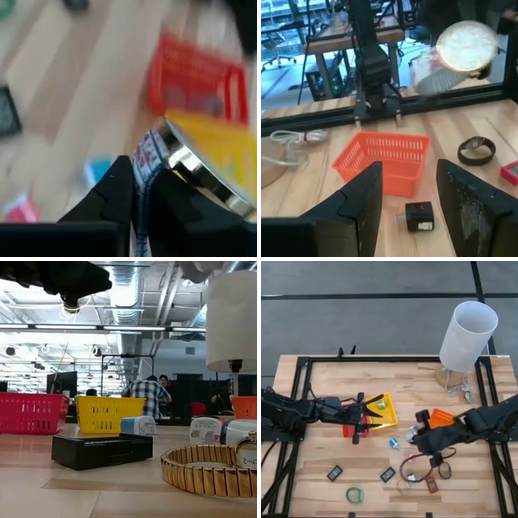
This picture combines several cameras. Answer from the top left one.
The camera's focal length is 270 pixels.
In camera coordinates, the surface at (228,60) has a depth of 433 millimetres.
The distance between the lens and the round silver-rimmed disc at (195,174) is 83 millimetres.
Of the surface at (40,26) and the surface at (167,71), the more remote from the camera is the surface at (167,71).
